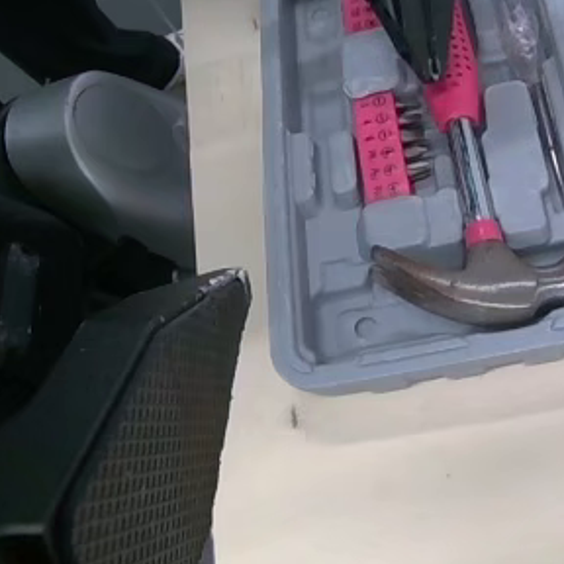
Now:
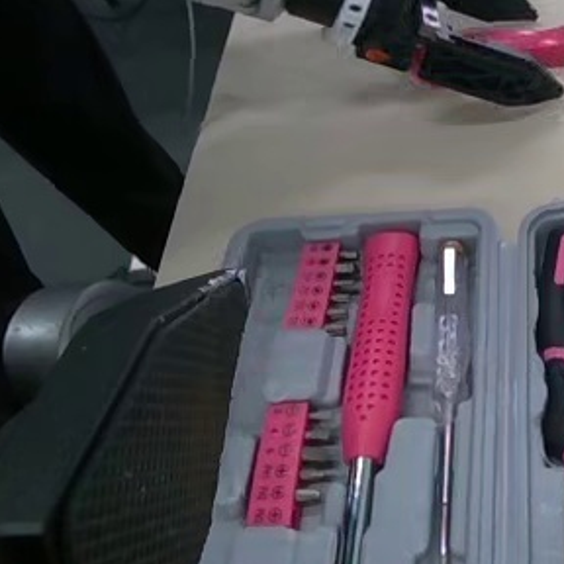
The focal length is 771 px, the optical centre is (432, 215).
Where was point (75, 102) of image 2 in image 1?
out of view
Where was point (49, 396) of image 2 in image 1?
on the gripper
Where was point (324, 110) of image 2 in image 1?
out of view
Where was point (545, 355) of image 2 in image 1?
out of view
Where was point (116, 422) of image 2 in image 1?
on the gripper
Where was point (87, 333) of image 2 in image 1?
on the gripper
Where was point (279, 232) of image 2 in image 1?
out of view
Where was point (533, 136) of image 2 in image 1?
out of view
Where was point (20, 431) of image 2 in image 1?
on the gripper
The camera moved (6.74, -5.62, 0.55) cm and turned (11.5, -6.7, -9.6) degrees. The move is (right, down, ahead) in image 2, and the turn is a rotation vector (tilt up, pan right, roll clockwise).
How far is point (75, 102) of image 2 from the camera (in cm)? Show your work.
Match in image 1: out of view, so can't triangulate
Depth by eye ≈ 87.8 cm
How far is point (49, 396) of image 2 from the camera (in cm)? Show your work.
Match in image 1: it moves with the camera, so can't triangulate
Depth by eye ≈ 6.6 cm
